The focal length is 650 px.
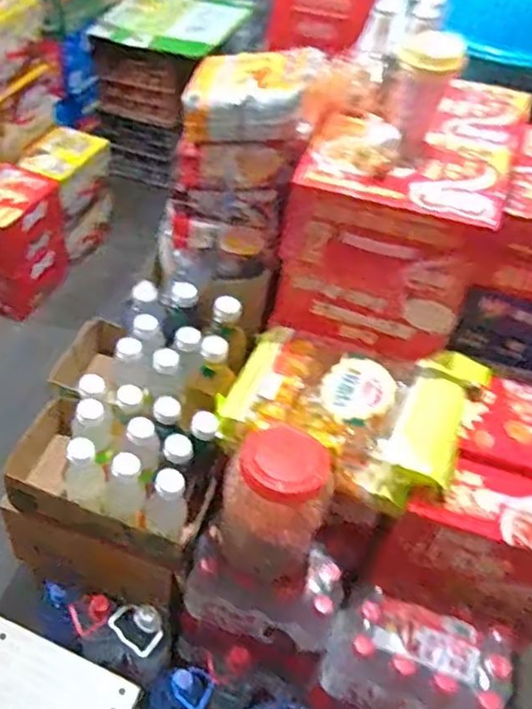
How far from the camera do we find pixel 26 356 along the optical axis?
2042mm

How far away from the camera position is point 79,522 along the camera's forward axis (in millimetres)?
1062

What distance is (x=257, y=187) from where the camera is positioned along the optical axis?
1.102 metres

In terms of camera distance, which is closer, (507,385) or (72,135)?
(507,385)

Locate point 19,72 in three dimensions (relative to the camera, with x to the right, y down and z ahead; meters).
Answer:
(-0.706, -0.790, 1.905)

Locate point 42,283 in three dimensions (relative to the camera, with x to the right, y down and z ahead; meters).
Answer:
(-0.698, -0.217, 2.004)

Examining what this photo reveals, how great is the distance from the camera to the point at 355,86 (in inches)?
41.93

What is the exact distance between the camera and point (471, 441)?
3.399 ft

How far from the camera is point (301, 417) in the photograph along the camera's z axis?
1.052m

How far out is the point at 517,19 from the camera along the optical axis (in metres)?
1.373

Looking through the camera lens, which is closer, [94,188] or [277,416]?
[277,416]

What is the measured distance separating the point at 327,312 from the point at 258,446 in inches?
11.93

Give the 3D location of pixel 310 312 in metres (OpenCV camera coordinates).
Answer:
(0.068, -0.062, 1.119)

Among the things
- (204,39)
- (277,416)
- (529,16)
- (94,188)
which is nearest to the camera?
(277,416)

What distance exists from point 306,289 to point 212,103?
30.8 cm

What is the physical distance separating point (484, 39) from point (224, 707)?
52.75 inches

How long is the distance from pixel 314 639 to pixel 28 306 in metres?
1.418

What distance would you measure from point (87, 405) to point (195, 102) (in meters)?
0.470

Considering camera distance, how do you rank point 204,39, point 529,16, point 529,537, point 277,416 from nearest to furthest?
point 529,537 → point 277,416 → point 529,16 → point 204,39

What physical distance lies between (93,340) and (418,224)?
0.631m

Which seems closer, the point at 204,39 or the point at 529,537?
the point at 529,537

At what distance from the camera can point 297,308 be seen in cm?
112.2

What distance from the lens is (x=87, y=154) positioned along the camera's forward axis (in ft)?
7.026
